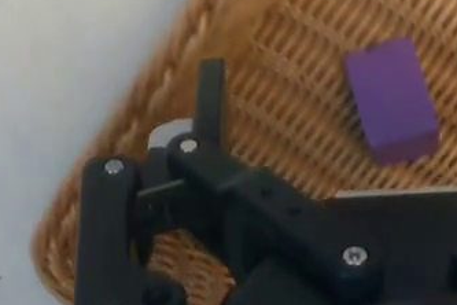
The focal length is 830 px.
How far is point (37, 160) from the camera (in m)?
0.406
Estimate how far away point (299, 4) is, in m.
0.352
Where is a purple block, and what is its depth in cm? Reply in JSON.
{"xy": [384, 74], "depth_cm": 35.3}
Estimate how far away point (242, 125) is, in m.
0.381
